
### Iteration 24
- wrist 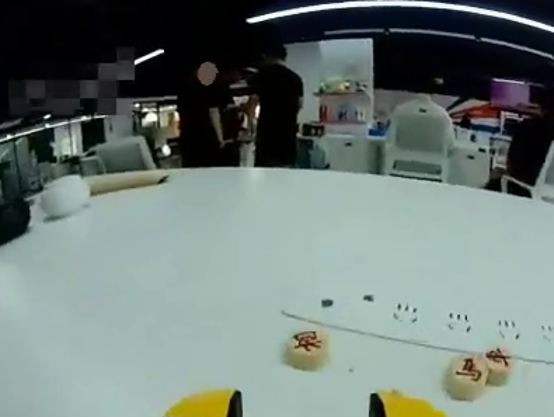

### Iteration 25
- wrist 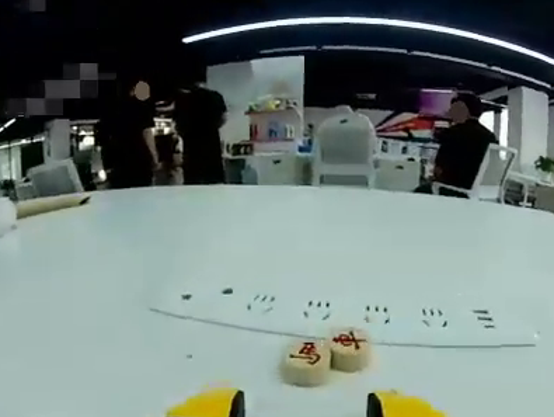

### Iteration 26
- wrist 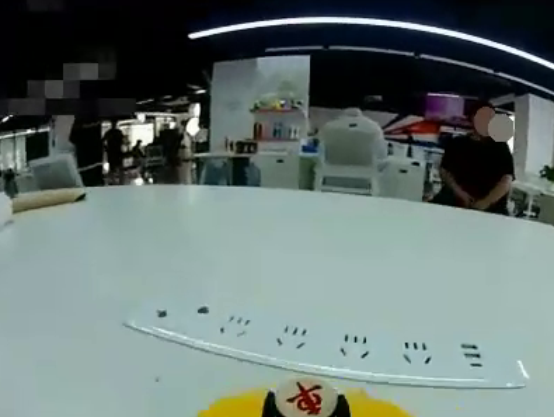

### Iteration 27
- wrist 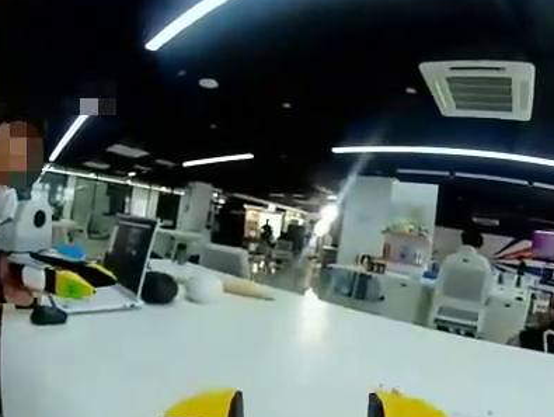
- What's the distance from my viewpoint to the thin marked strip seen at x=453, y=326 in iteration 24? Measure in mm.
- 175 millimeters
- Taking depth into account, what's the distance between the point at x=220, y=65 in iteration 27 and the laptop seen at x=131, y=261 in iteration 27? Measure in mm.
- 2654 millimeters
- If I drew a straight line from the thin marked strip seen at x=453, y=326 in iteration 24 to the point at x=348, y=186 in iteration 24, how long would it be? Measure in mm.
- 454 millimeters
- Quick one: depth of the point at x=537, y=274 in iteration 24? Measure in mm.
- 223 millimeters
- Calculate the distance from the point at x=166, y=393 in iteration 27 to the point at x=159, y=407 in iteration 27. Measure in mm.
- 43 millimeters
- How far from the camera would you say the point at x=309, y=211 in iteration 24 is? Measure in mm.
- 446 millimeters
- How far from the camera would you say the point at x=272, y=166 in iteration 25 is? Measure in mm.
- 2948 millimeters
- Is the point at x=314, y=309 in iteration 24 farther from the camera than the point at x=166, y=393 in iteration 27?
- No
